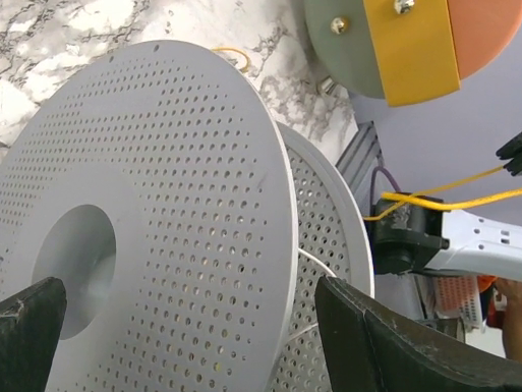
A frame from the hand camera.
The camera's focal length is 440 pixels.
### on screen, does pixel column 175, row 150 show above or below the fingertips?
Above.

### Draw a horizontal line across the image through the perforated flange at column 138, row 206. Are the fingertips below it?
Yes.

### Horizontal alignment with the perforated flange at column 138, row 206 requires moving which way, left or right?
Left.

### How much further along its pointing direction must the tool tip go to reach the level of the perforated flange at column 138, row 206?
1.0 inches.

